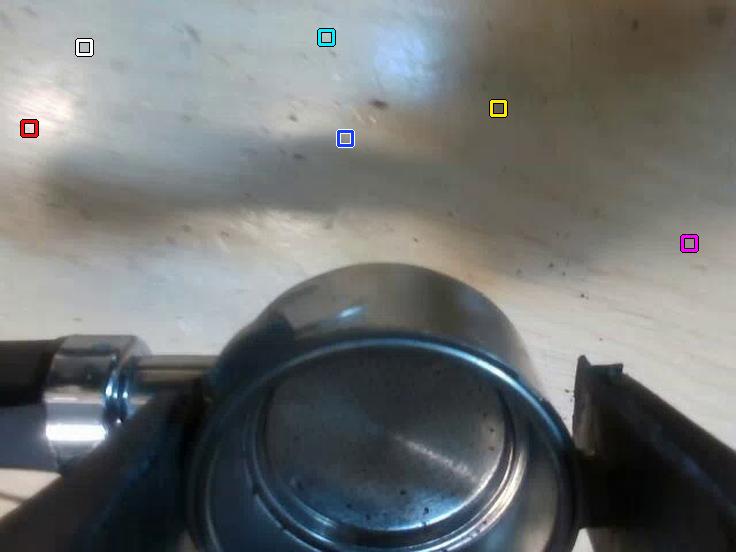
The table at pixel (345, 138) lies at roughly 19.6 cm from the camera.
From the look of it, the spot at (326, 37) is 18.5 cm from the camera.
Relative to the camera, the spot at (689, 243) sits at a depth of 19.4 cm.
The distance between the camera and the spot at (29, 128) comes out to 20.8 cm.
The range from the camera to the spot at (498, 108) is 18.6 cm.
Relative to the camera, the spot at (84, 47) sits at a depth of 19.5 cm.
